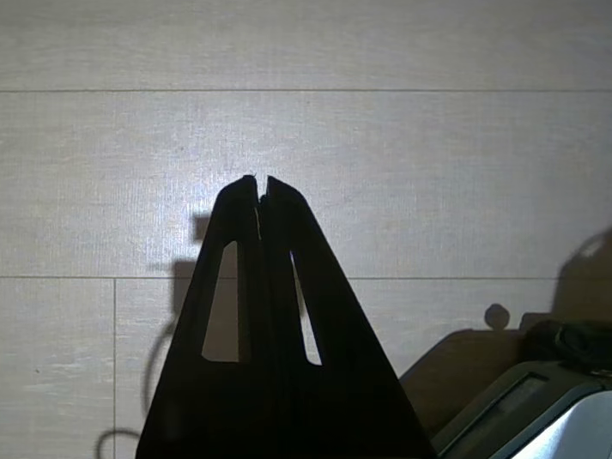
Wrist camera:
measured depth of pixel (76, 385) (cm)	55.7
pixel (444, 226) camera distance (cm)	61.7
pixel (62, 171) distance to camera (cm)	55.5
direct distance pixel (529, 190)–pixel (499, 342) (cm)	16.1
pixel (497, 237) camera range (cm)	62.6
